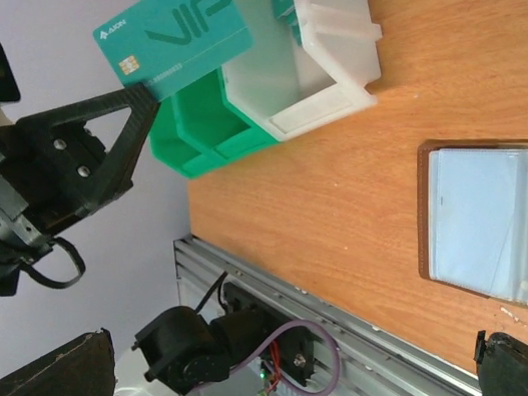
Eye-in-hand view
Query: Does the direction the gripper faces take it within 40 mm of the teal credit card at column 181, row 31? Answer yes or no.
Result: No.
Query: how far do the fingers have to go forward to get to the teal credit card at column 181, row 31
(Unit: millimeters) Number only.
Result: 181
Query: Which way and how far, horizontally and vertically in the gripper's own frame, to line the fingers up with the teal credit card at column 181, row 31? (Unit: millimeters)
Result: 67 left / 68 up
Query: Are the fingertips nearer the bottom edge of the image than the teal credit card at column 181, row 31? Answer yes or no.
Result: Yes.
